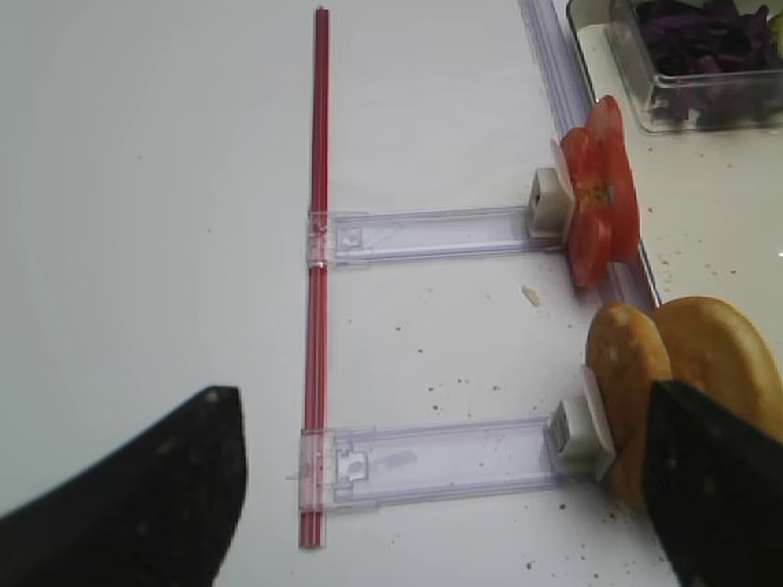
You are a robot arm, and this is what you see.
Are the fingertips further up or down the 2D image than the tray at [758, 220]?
down
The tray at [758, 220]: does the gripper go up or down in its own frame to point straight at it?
down
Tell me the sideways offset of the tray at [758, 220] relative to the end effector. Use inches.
right 7.7
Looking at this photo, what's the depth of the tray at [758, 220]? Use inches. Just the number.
16.3
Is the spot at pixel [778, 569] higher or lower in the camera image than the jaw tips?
lower
